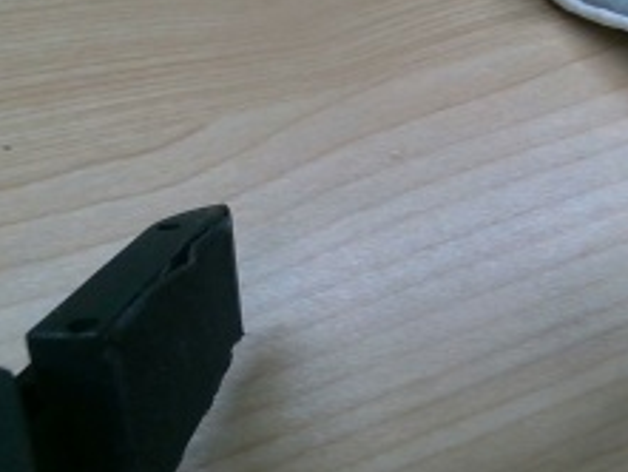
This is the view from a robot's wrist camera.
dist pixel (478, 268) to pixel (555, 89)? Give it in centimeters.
5.0 cm
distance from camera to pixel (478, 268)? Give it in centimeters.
11.6 cm
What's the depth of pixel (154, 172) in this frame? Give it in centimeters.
13.3 cm
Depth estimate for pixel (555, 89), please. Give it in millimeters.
134 mm
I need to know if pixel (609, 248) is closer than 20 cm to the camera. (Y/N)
Y
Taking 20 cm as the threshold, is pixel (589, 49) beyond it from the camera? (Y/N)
N
